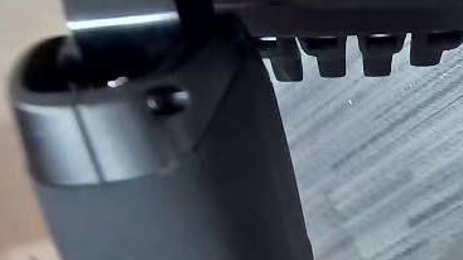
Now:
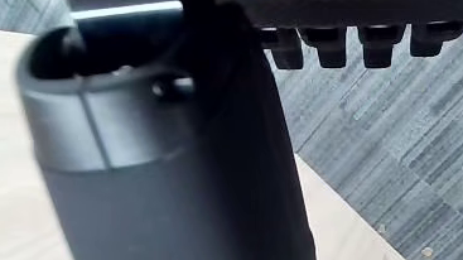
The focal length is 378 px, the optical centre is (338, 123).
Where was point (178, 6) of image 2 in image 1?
moved
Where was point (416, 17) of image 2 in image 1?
on the gripper
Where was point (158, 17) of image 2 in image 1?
moved
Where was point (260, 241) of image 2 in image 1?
on the gripper
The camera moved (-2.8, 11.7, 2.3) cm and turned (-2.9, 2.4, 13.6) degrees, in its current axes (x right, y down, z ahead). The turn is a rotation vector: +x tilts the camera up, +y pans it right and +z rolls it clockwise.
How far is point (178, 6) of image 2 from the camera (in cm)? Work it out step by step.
In image 1: it moved, so can't triangulate
Depth ≈ 5.1 cm
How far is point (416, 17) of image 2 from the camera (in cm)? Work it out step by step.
In image 1: it moves with the camera, so can't triangulate
Depth ≈ 8.1 cm
